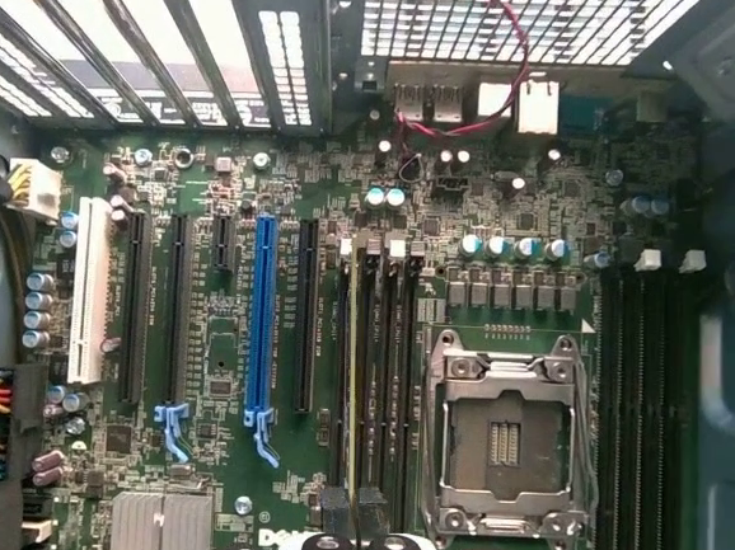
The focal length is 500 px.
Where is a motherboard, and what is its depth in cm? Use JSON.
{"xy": [427, 324], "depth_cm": 23.9}
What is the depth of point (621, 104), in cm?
23.3
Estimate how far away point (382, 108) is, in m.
0.241
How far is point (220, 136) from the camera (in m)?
0.247
